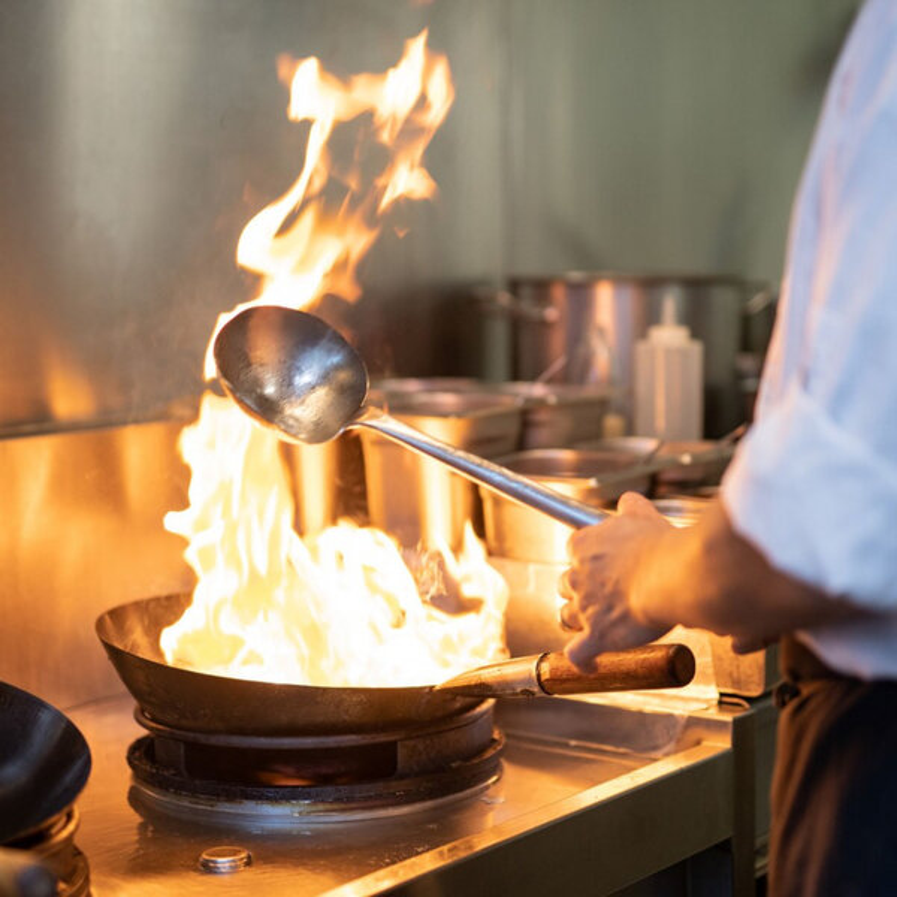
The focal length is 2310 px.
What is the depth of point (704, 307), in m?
3.00
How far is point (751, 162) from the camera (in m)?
3.76
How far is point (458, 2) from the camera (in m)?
2.79
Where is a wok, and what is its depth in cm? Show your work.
Pixel: (344, 703)
Edges: (120, 676), (680, 685)
Size in pixels = √((680 − 120)² + (685 − 676)²) = 560 px
Physical size ≈ 47.2 cm
Distance = focal length × physical size / size in pixels = 2310 × 47.2 / 560 = 194.7 cm
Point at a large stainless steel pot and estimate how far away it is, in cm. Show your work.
Pixel: (624, 314)
Edges: (513, 320), (767, 338)
Size in pixels = √((767 − 513)² + (338 − 320)²) = 255 px
Physical size ≈ 32.5 cm
Distance = focal length × physical size / size in pixels = 2310 × 32.5 / 255 = 294.4 cm
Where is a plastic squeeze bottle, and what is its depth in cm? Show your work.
Pixel: (669, 380)
Edges: (667, 295), (670, 440)
Size in pixels = √((670 − 667)² + (440 − 295)²) = 145 px
Physical size ≈ 18.0 cm
Distance = focal length × physical size / size in pixels = 2310 × 18.0 / 145 = 286.8 cm
